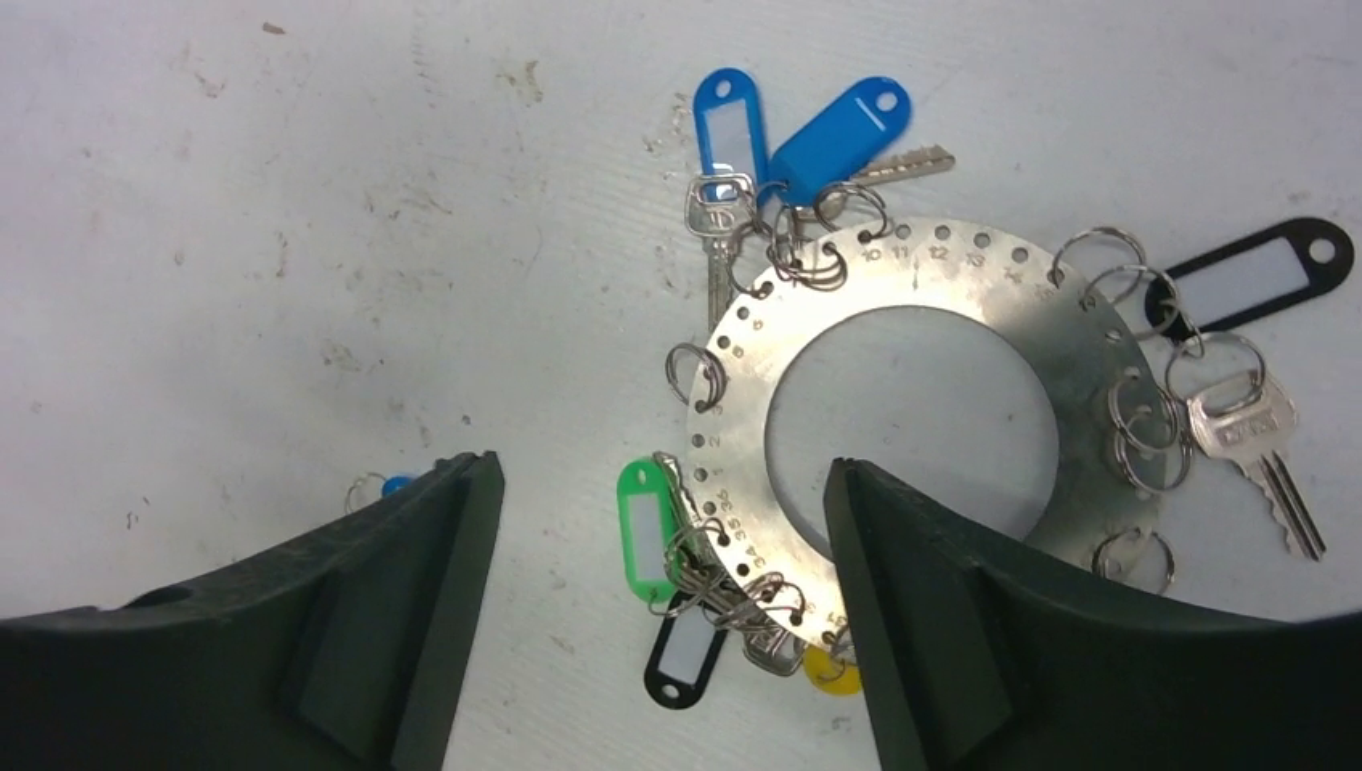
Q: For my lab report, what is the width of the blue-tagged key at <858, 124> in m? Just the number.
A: 0.022
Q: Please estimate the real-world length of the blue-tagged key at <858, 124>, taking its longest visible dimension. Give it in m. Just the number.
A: 0.048
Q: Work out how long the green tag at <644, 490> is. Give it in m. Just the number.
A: 0.049
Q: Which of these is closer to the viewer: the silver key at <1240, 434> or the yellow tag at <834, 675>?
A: silver key
